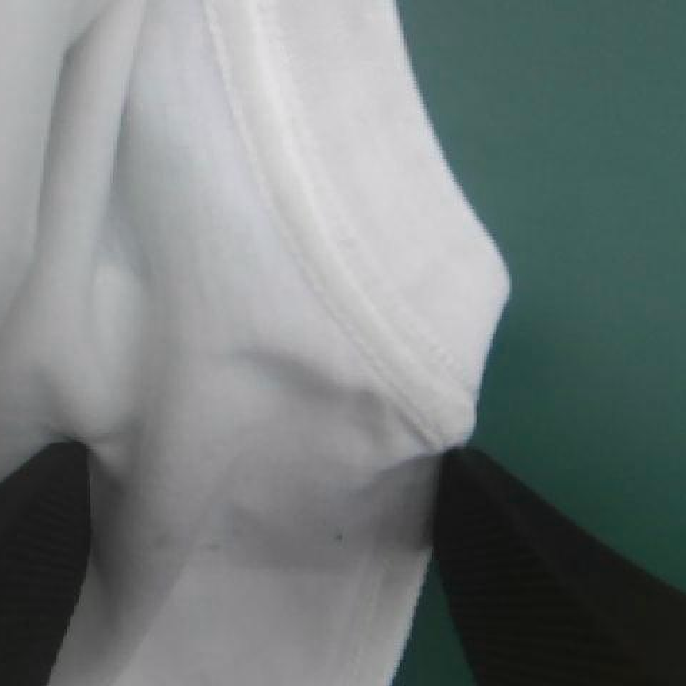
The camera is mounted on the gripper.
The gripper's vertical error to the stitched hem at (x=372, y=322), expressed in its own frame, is 3.2 cm up.
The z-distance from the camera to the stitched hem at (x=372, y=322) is 11.2 cm.
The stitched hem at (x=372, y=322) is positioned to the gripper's right.
